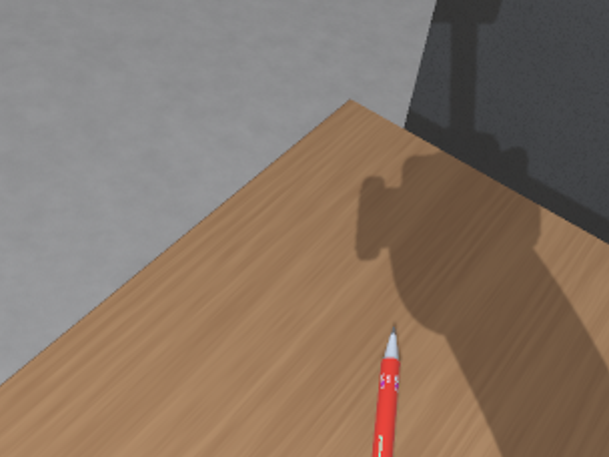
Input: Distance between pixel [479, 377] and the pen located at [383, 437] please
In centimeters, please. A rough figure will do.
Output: 8 centimeters.
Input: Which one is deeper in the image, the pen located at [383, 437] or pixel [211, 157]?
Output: Pixel [211, 157].
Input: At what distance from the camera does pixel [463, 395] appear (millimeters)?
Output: 430 millimeters.
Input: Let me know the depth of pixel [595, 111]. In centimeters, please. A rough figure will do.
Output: 64 centimeters.
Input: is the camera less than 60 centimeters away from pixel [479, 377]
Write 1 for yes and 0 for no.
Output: 1
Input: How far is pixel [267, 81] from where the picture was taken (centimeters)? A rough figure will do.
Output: 203 centimeters.
